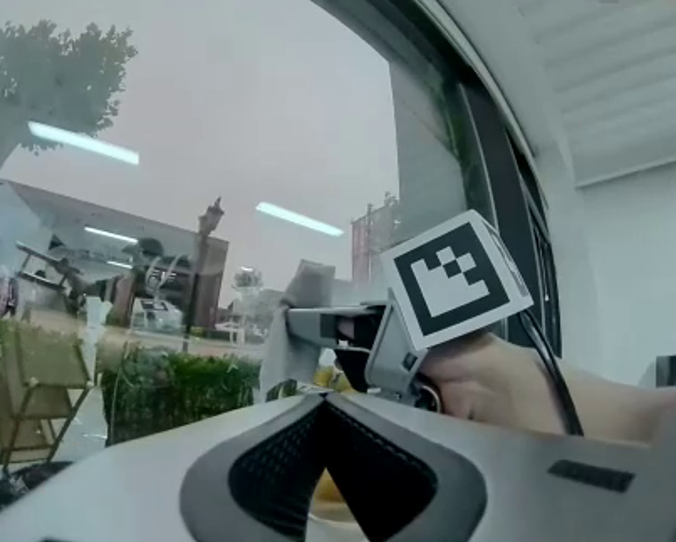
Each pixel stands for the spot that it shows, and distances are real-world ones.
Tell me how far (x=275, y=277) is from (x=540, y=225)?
1452 millimetres

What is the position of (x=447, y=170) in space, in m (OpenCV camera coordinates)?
(0.491, -0.448, 1.055)

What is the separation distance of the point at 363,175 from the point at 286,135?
27.7 centimetres

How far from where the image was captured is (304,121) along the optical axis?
68.0cm

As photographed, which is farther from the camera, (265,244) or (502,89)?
(502,89)

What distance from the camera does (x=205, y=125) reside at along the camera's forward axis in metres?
0.509

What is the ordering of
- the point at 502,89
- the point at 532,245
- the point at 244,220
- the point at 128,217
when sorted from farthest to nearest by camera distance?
the point at 502,89, the point at 532,245, the point at 244,220, the point at 128,217

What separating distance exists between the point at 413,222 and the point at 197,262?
712 mm

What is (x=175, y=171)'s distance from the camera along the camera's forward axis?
1.521 ft

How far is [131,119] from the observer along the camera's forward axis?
0.405 meters

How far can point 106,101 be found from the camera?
0.365 metres

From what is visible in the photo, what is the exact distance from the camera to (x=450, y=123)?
1117 millimetres

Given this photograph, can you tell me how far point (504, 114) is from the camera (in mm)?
860

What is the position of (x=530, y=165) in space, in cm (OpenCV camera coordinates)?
(104.8, -56.7, 114.7)

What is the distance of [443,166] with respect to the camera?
1040 millimetres

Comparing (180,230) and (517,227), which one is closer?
(180,230)

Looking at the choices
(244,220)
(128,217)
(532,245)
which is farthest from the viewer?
(532,245)

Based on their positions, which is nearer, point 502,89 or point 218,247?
point 218,247

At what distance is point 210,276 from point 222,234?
0.098m

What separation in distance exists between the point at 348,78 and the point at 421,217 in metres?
0.588

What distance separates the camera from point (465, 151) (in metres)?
1.026

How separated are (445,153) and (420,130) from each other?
0.536 feet

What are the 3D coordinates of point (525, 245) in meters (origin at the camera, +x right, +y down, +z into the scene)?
(0.657, -0.088, 0.784)
